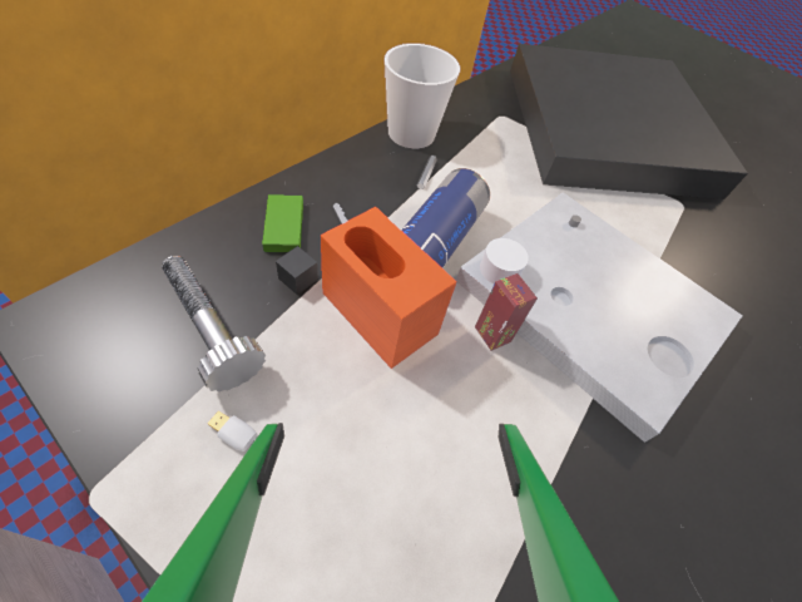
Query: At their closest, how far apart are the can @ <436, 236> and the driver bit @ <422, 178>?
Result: 27 millimetres
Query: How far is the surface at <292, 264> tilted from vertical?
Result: 89 degrees
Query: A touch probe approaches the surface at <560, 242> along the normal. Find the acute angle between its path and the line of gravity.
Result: 0 degrees
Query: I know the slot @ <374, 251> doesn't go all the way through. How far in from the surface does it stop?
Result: 38 millimetres
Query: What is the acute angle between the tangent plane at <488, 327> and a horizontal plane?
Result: 90 degrees
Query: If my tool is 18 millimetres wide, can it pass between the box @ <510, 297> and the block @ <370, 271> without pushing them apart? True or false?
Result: True
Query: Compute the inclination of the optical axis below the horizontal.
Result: 54 degrees
